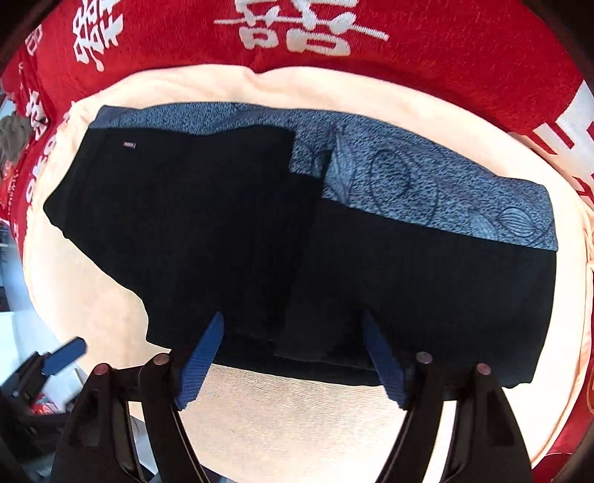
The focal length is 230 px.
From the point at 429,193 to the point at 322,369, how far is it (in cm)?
13.2

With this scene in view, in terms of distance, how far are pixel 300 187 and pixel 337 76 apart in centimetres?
14.8

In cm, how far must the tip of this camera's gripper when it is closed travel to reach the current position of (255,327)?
2.4

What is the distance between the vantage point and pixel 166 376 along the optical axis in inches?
2.59

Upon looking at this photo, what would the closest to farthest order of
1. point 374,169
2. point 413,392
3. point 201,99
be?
point 413,392, point 374,169, point 201,99

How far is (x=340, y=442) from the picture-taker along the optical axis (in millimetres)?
145

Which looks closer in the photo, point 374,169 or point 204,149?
point 374,169

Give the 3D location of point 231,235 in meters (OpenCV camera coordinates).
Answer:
(-0.039, -0.012, 0.149)

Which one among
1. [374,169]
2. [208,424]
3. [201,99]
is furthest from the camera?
[201,99]

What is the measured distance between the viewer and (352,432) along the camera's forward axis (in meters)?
0.145

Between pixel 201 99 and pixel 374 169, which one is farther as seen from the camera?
pixel 201 99

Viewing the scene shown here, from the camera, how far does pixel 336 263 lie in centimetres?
12.8

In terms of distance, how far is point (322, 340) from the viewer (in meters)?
0.117

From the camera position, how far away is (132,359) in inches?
7.98

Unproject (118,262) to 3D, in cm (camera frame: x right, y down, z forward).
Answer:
(-16.3, 0.8, 17.1)

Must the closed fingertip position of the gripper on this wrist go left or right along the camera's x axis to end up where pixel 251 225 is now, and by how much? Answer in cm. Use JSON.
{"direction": "left", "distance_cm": 2.7}

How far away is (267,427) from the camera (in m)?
0.158

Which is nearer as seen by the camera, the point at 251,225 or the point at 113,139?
the point at 251,225

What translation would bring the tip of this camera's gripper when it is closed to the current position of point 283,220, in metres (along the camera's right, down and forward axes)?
(-0.006, -0.058, 0.015)

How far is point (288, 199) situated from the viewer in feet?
0.484

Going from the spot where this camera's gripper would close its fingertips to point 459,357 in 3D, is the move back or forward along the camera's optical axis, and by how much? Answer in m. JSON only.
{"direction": "back", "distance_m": 0.025}

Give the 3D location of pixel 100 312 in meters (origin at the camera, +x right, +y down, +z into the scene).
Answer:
(-0.243, 0.075, 0.209)

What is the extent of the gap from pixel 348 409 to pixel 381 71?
0.999ft

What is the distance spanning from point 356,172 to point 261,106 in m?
0.122

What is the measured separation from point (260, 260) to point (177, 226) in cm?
7.4

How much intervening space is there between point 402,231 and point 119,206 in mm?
249

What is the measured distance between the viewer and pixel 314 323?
0.394 feet
